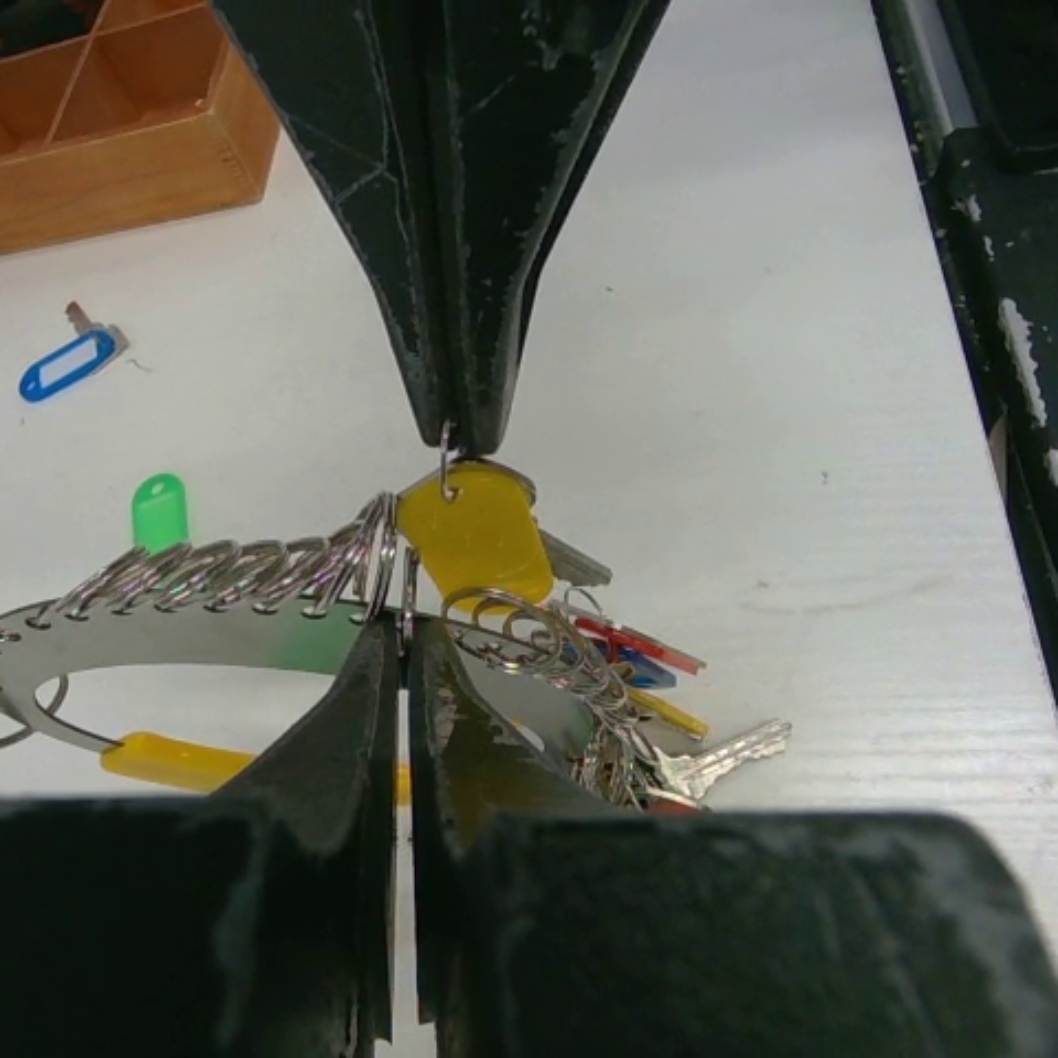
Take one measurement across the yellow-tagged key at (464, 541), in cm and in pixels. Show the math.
Real span ≈ 2.0 cm
Opposite edges: (422, 554), (534, 521)
Apparent span = √((534 − 422)² + (554 − 521)²) = 117 px
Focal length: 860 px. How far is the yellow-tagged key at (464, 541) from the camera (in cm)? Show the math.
Depth = focal length × real span / apparent span = 860 × 2.0 / 117 = 14.7 cm
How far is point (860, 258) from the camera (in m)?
0.29
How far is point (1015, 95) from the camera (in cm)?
28.8
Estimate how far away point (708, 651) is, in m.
0.24
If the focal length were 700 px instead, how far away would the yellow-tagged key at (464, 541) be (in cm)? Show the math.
Depth = focal length × real span / apparent span = 700 × 2.0 / 117 = 12.0 cm
